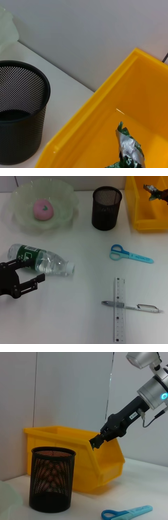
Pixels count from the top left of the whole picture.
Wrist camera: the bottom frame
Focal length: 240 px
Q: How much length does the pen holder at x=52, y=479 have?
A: around 13.0 cm
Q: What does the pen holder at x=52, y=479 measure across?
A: around 7.7 cm
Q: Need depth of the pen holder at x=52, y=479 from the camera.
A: around 42.1 cm
